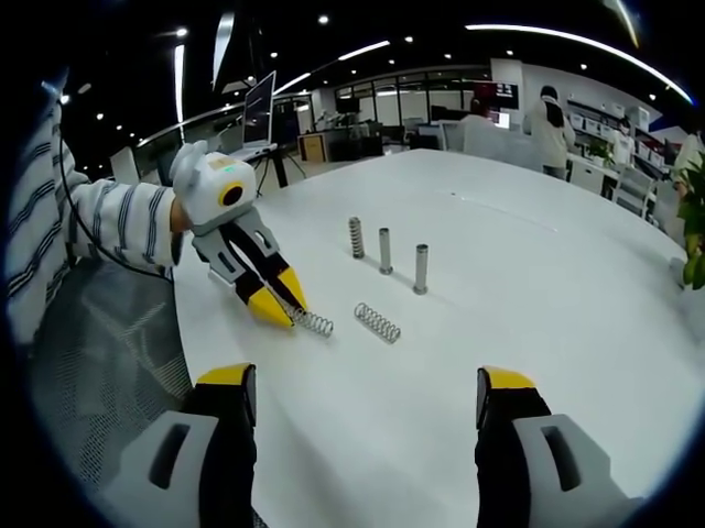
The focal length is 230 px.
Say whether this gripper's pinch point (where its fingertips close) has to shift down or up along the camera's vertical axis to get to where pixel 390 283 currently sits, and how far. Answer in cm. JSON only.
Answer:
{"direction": "up", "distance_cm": 4.4}

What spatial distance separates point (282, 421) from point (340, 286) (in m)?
0.17

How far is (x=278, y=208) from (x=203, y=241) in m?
0.39

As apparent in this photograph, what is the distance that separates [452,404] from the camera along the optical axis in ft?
0.50

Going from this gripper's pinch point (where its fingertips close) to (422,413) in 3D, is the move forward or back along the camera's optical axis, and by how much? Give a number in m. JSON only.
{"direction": "forward", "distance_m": 0.025}

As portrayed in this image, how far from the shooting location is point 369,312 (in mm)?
237

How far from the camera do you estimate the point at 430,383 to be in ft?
0.56

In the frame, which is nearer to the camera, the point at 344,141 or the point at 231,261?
the point at 231,261

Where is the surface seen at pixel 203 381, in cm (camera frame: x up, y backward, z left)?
(-5.0, -7.7, 7.1)

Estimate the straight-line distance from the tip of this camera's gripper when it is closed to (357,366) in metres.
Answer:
0.07

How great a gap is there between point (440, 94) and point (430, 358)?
5837 mm

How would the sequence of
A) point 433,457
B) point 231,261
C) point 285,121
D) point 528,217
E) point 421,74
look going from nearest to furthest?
point 433,457
point 231,261
point 528,217
point 421,74
point 285,121

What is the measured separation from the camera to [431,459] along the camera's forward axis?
4.66 inches

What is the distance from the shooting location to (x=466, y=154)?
1056mm

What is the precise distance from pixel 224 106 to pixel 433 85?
5192mm

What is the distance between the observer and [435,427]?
0.456 ft

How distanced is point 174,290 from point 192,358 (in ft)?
0.61

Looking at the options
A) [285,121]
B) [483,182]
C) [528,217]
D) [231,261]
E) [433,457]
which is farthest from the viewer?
[285,121]

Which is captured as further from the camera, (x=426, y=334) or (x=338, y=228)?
(x=338, y=228)

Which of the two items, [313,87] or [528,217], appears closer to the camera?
[528,217]

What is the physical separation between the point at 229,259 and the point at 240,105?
6712 millimetres

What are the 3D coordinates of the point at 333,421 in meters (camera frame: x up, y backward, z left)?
(-0.119, -0.152, 0.023)

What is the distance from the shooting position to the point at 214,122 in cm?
419.5

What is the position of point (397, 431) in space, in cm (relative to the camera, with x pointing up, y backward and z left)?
(-12.1, -14.1, -2.6)

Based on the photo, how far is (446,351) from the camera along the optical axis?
0.635 feet

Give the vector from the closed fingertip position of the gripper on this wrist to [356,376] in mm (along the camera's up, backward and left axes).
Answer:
(-31, -59, 9)

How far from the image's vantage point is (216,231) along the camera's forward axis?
201mm
